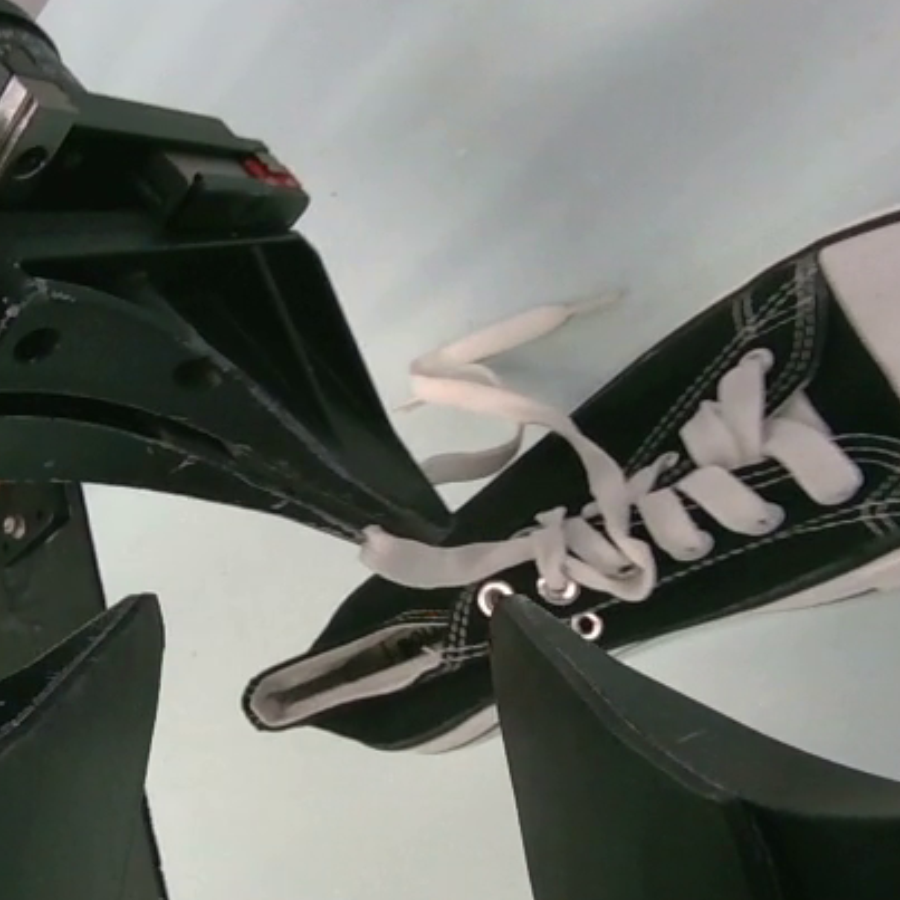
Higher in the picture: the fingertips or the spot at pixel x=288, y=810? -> The fingertips are higher in the picture.
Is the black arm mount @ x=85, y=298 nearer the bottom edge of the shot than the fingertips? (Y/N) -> N.
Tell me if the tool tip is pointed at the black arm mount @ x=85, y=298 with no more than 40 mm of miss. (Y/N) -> N
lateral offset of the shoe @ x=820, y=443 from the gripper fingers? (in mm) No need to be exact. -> Close to 109 mm to the right.
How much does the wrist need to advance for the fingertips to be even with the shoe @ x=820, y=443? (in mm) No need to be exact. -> The shoe @ x=820, y=443 is 51 mm ahead.
